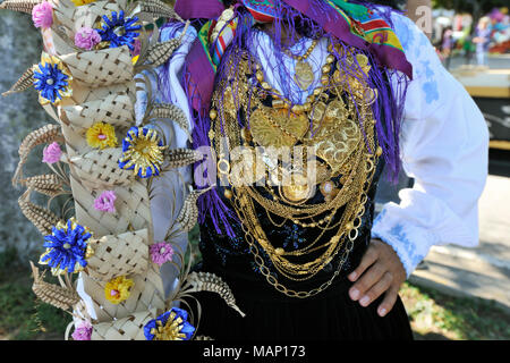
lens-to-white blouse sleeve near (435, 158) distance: 108.7 cm.
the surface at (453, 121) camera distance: 105.2 cm.
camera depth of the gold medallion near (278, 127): 93.6 cm.
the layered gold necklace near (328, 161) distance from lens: 94.8 cm.
